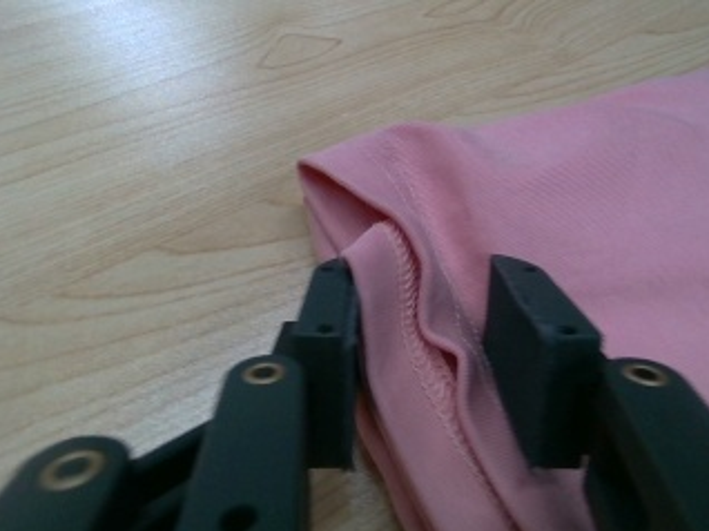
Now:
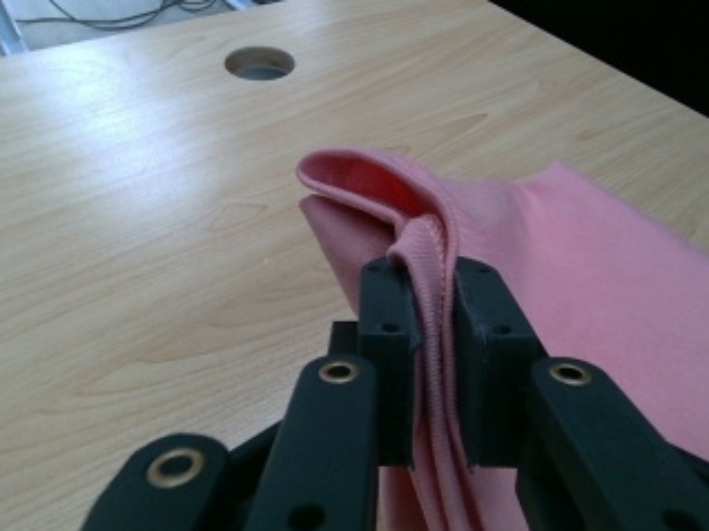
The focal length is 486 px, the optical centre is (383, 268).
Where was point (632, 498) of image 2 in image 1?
on the gripper
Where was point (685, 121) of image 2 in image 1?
out of view
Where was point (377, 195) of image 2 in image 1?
moved
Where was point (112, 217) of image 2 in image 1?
[115, 40]
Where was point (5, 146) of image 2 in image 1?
out of view
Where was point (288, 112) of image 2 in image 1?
out of view
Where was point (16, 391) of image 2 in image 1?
out of view
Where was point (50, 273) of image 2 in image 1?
[21, 112]
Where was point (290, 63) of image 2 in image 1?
out of view
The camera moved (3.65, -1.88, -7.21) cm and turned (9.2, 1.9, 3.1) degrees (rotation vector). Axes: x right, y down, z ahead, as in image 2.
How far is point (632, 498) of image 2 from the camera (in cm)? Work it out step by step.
Match in image 1: it moves with the camera, so can't triangulate
Depth by eye ≈ 4.9 cm
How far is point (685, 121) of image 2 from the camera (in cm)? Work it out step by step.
Match in image 1: out of view, so can't triangulate
Depth by eye ≈ 35.5 cm
